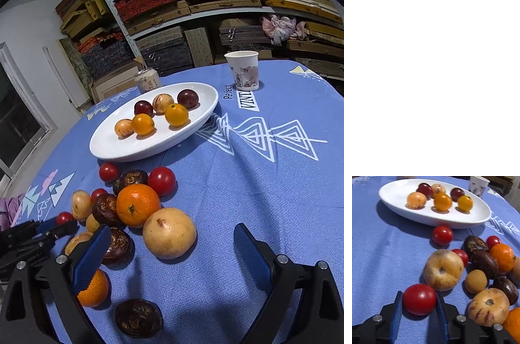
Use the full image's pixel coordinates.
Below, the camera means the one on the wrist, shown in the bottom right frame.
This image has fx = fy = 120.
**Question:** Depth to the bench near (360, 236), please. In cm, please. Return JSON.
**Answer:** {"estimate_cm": 18.1}

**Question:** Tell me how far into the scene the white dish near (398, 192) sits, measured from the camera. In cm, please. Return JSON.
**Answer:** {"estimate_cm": 27.1}

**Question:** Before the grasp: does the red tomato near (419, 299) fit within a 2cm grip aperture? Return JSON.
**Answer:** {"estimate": false}

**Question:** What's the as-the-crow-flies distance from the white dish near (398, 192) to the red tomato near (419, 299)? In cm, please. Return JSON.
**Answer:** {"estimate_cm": 27.5}

